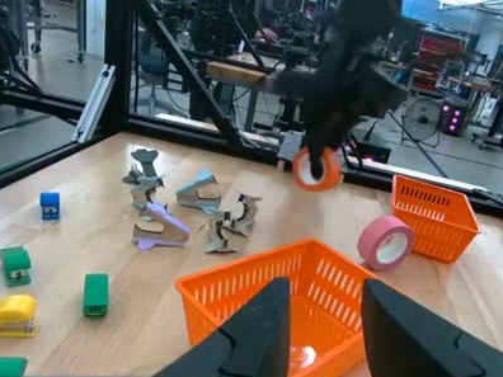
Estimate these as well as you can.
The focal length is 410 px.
Would a leftward sideways sweep of the gripper, in the camera's view, be the direction that could clip the pink tape roll?

no

If the gripper's shell got scuffed by the pink tape roll, which side, right or left in the camera's view, would the scuff most likely be on?

right

